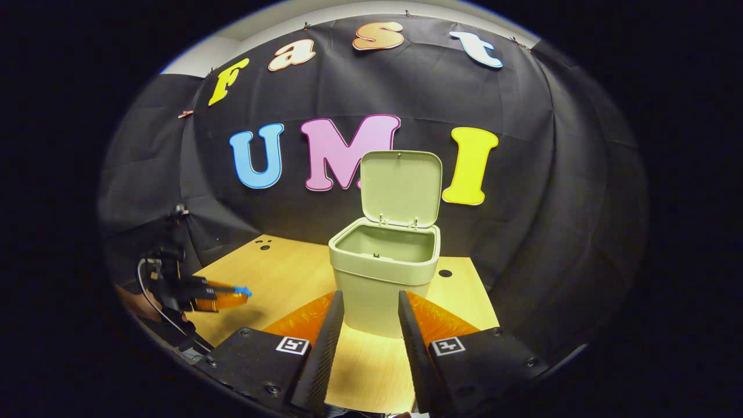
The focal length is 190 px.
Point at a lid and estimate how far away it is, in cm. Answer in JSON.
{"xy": [401, 173], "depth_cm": 41.7}
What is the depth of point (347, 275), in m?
0.32
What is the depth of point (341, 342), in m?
0.35
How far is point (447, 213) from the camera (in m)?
0.64
